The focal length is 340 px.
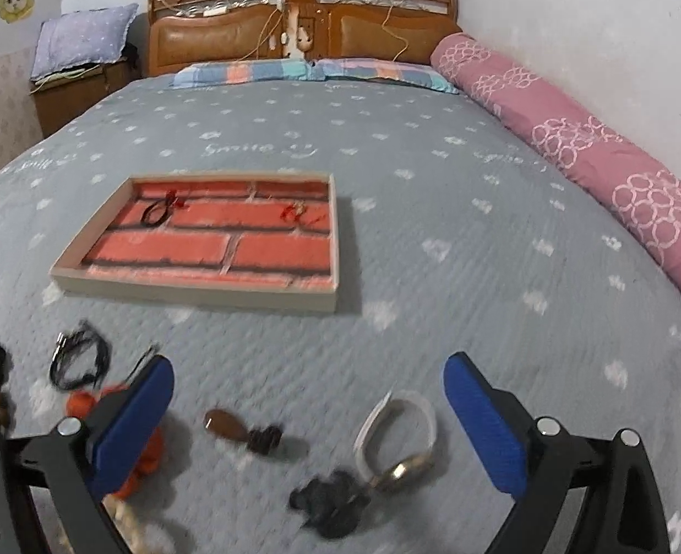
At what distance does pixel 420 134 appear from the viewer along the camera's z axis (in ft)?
2.58

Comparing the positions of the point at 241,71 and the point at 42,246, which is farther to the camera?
the point at 241,71

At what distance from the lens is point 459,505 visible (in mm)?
196

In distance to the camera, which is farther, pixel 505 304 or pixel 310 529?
pixel 505 304

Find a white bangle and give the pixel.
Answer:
[396,433]

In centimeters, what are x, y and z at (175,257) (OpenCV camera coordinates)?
(-19.7, -2.2, 37.4)

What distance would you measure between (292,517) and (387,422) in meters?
0.11

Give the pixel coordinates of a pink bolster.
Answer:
[609, 171]

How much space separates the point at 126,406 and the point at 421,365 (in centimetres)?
25.9

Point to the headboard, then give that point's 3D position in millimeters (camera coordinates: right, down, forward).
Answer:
(301, 25), at (-175, -1323, 1429)

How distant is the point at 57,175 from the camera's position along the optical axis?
539mm

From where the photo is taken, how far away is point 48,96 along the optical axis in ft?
3.89

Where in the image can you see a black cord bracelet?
(158, 213)

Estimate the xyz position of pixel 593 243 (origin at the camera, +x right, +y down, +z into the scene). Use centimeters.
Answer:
(44.1, -4.8, 46.4)

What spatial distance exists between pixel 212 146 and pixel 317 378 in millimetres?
576

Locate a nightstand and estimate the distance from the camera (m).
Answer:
(78, 97), 1.240 m

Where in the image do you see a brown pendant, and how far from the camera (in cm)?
(224, 425), 23.0 cm

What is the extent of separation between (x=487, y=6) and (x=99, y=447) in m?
1.95

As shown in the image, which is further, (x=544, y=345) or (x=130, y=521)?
(x=544, y=345)

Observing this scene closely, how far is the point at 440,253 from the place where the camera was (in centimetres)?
41.6

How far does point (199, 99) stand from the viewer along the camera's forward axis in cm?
100.9

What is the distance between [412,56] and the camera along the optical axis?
1512 millimetres

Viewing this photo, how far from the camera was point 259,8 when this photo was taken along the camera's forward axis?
1.37 m
